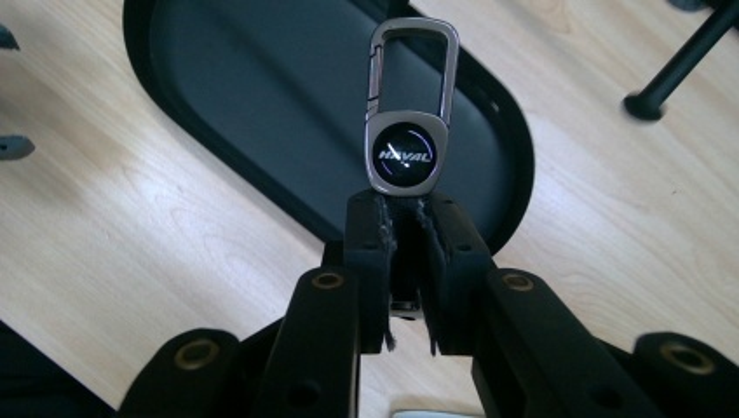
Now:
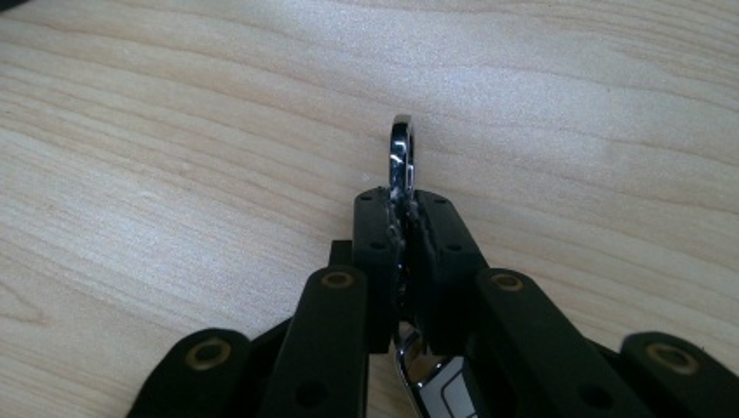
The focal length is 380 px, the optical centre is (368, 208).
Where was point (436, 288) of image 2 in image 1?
on the gripper
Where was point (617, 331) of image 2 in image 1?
out of view
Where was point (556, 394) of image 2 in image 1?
on the gripper
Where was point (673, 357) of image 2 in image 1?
on the gripper
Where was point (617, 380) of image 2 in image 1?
on the gripper
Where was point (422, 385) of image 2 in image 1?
out of view
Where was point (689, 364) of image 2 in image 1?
on the gripper
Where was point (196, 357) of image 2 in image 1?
on the gripper
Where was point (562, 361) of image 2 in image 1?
on the gripper
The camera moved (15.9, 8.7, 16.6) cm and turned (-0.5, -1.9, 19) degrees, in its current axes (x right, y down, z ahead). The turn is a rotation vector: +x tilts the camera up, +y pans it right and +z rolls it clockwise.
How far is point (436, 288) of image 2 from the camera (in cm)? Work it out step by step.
Match in image 1: it moves with the camera, so can't triangulate
Estimated depth ≈ 7.6 cm
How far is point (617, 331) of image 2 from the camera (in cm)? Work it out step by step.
Match in image 1: out of view, so can't triangulate
Estimated depth ≈ 11.0 cm
